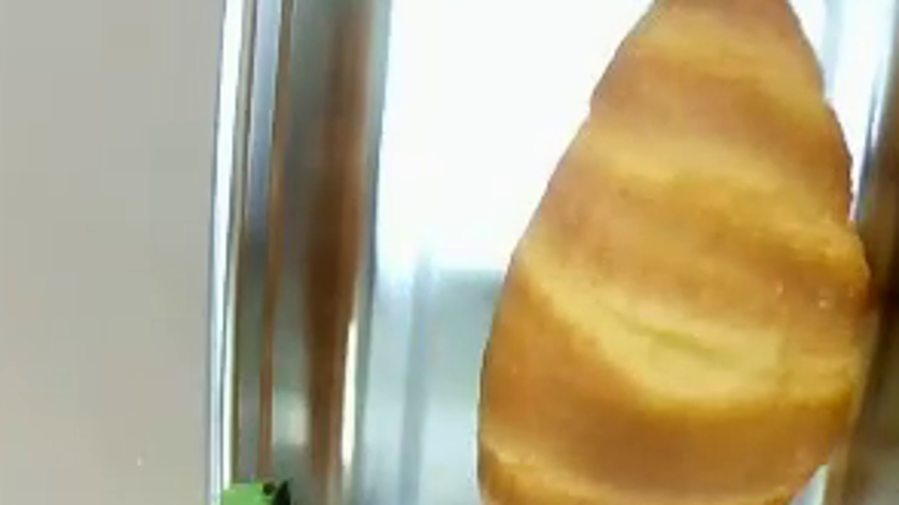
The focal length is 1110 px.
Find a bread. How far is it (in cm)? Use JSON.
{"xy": [680, 310], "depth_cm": 17.6}
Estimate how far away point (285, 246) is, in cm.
18.7
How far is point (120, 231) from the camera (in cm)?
22.6
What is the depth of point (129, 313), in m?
0.229
